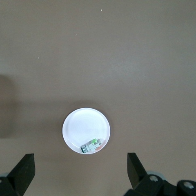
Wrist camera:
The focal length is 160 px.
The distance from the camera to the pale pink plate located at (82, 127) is 0.620 m.
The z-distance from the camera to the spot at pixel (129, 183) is 0.648 m.
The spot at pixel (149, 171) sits 0.645 m from the camera.
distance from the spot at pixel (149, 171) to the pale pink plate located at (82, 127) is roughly 0.325 m
